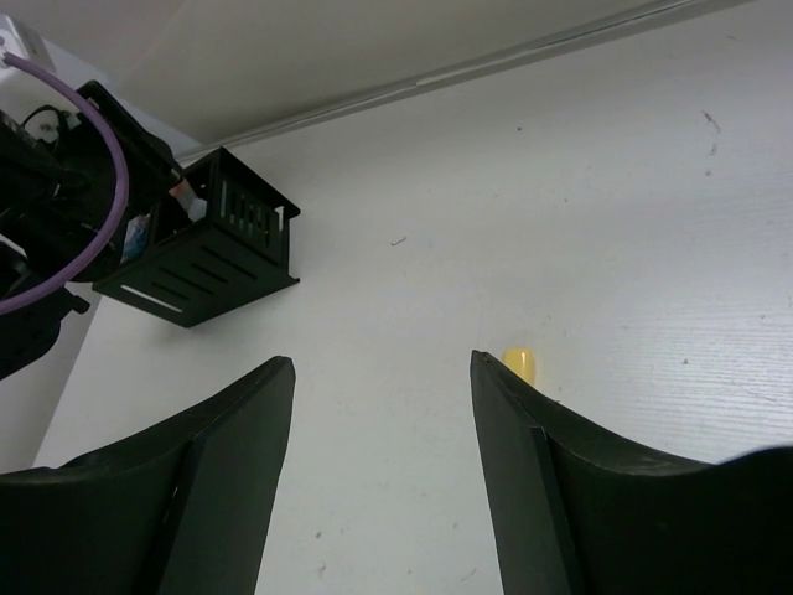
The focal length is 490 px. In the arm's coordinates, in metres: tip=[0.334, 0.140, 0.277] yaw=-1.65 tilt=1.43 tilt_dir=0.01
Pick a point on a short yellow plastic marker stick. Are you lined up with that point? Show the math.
Short yellow plastic marker stick: at (518, 358)
Where the gripper would land if lowered straight down: (572, 486)
Error right in the picture ~ -0.020 m
Error up in the picture ~ 0.093 m
Picture right, in the arm's axes = (cos(yaw), sin(yaw)) = (cos(-1.65), sin(-1.65)) = (-0.079, -0.997)
Picture up, in the arm's axes = (-sin(yaw), cos(yaw)) = (0.997, -0.079)
Move = error right * picture right + error up * picture up = -0.020 * (-0.079, -0.997) + 0.093 * (0.997, -0.079) = (0.094, 0.013) m
New position = tip + move = (0.334, 0.140) + (0.094, 0.013) = (0.428, 0.153) m
Distance to move = sqrt(0.094**2 + 0.013**2) = 0.095 m
Lined up (within 0.02 m)? 0.095 >= 0.02, so no
